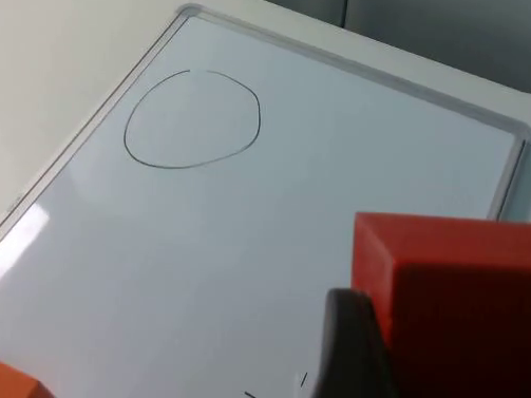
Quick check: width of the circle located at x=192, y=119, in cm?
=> 13.0 centimeters
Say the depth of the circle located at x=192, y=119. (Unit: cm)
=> 62.8 centimeters
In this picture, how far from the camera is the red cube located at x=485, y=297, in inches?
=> 3.8 inches
